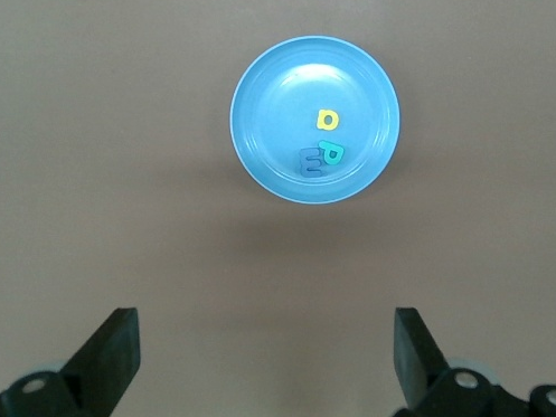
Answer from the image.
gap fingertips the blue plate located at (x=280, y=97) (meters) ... 0.378
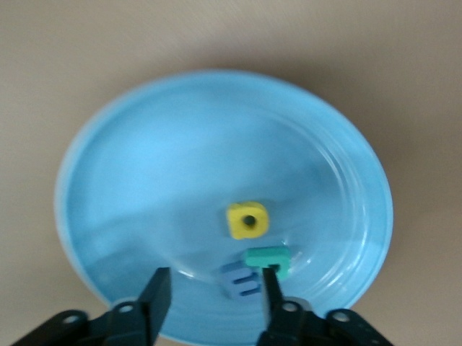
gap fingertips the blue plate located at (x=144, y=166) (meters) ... 0.081
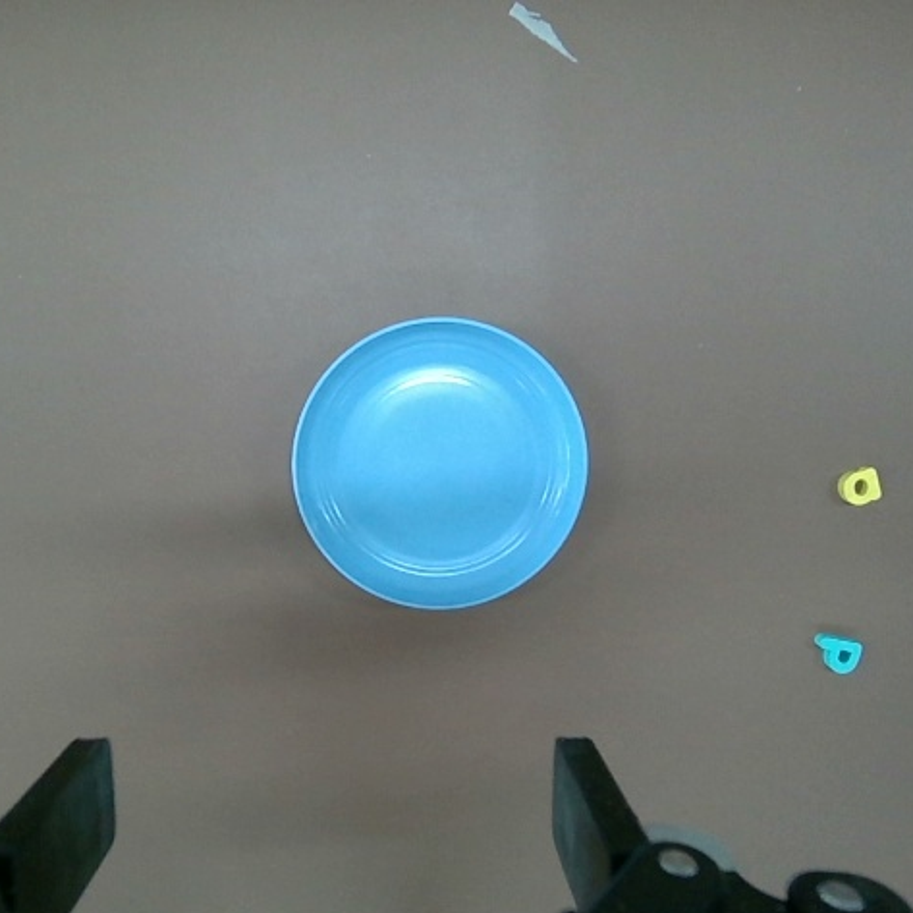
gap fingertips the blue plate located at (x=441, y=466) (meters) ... 0.364
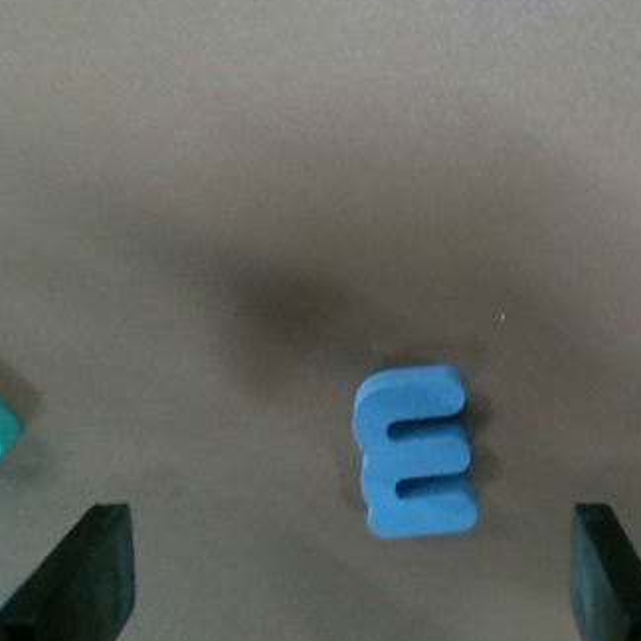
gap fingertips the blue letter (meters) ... 0.020
